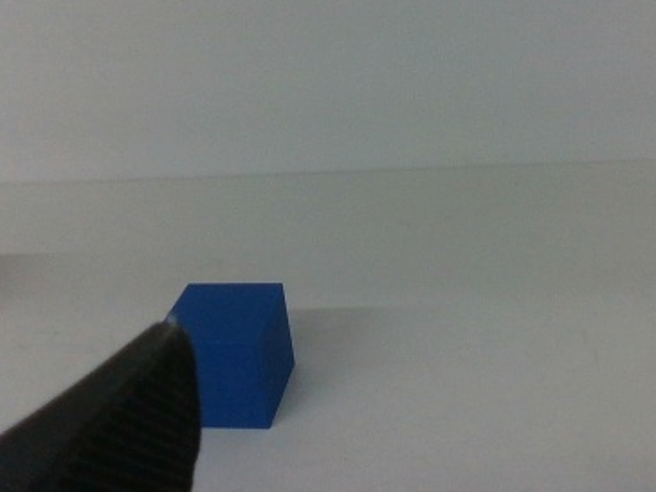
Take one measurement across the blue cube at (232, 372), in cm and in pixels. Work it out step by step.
Physical span ≈ 7.0 cm
Opposite edges: (232, 283), (232, 428)
Apparent span = 428 − 283 = 145 px
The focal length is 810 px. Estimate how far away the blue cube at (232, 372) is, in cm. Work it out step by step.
Distance = focal length × physical span ÷ apparent span = 810 × 7.0 ÷ 145 = 39.1 cm
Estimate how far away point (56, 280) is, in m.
0.540
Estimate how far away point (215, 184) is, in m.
0.662
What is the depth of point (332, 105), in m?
0.642
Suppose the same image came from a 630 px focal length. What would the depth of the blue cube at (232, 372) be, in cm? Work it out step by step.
Distance = focal length × physical span ÷ apparent span = 630 × 7.0 ÷ 145 = 30.4 cm
